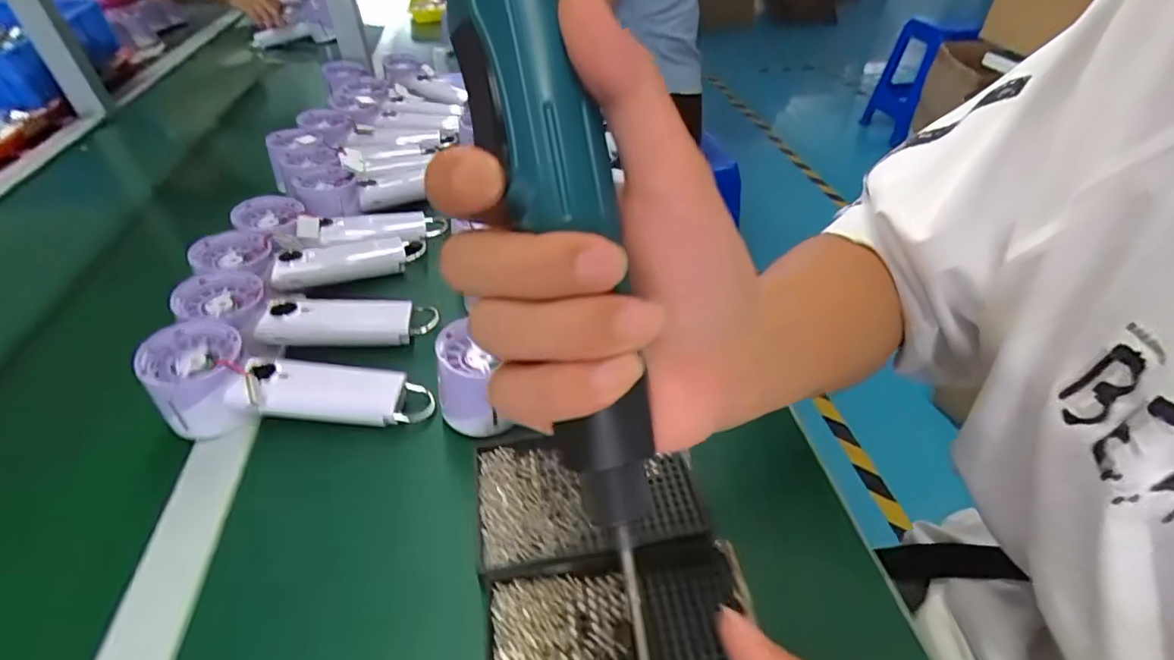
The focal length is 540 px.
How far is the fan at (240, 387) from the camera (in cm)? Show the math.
Edge pixels: (155, 408), (424, 387)
Actual size ≈ 19.7 cm
Apparent size = sqrt((424 - 155)^2 + (408 - 387)^2) = 270 px
Depth = focal length * actual size / apparent size = 540 * 19.7 / 270 = 39.4 cm
